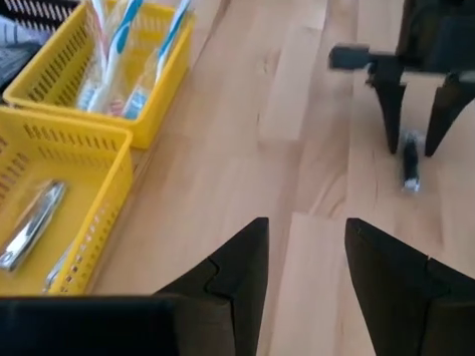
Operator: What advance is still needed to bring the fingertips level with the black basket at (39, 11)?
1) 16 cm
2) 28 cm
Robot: 2
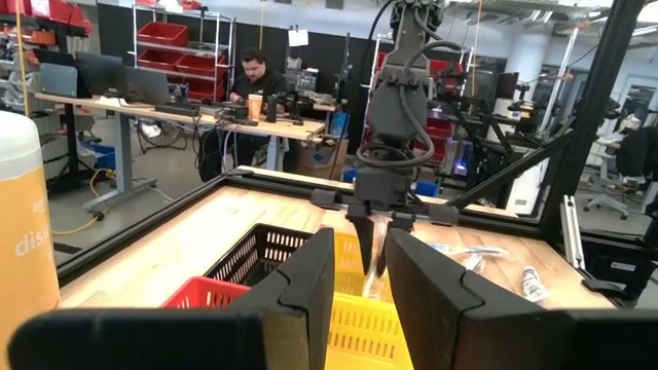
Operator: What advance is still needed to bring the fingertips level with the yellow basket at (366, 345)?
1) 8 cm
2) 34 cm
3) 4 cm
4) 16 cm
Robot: 4
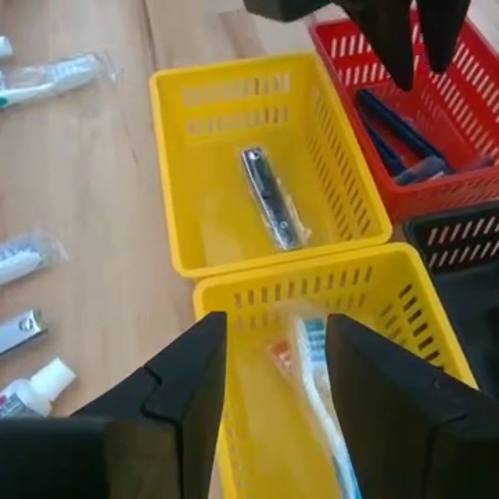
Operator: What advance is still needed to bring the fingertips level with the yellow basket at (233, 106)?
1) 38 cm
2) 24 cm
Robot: 2
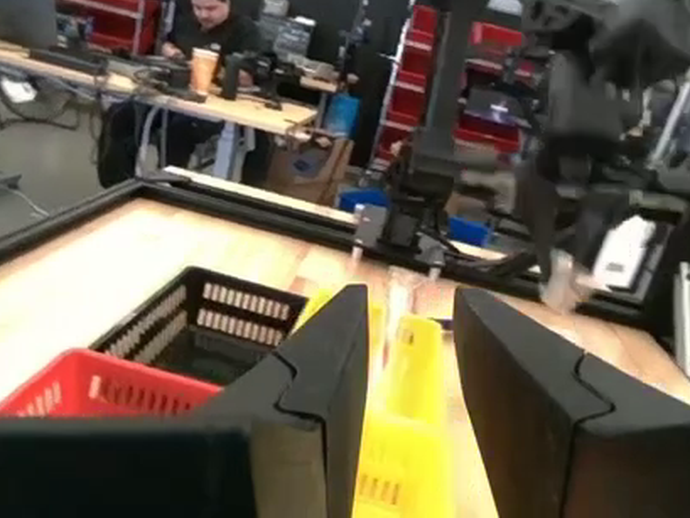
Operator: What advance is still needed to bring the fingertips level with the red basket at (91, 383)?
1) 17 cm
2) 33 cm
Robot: 1
